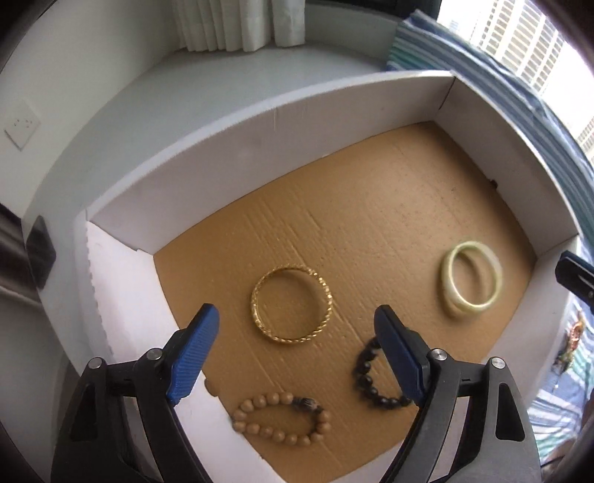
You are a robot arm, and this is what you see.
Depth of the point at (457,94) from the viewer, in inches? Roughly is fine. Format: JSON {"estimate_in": 8}
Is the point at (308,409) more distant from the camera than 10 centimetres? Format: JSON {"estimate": true}
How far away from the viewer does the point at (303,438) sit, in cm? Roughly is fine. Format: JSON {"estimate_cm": 14}
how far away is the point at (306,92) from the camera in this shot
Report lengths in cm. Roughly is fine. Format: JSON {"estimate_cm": 15}
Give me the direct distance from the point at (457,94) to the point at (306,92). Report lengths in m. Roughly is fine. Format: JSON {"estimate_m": 0.24}
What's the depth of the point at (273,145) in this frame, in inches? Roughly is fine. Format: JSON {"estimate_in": 7}
